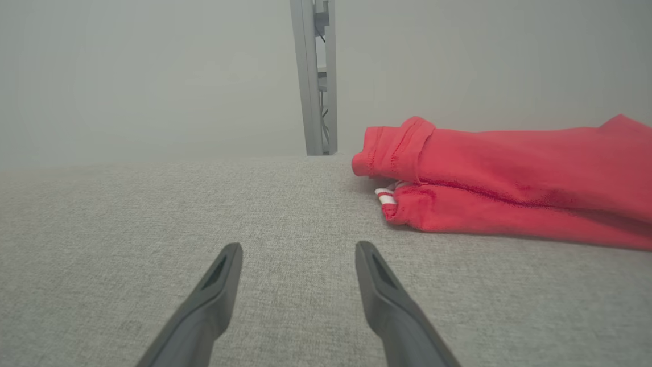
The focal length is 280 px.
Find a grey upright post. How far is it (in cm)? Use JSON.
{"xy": [313, 78], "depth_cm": 50.7}
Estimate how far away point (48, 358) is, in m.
0.120
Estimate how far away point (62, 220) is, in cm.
22.0
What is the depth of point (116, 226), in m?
0.203
